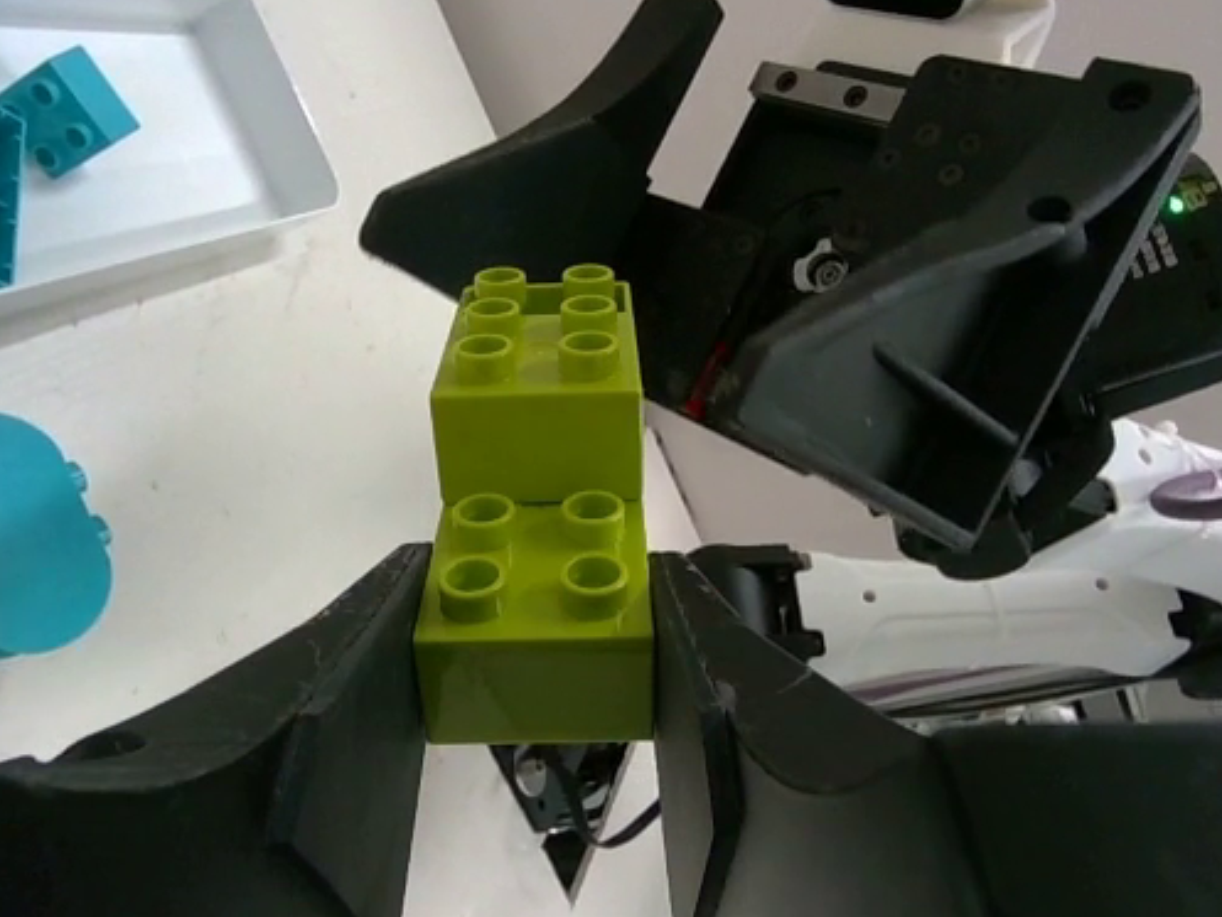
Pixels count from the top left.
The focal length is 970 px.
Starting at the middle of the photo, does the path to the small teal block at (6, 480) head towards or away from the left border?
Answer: towards
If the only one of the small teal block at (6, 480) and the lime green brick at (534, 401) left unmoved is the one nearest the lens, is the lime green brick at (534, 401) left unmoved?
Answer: yes
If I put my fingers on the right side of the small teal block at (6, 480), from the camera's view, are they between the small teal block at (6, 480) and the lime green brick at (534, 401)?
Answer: yes
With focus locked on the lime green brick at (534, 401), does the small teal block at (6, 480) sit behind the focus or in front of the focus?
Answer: behind the focus
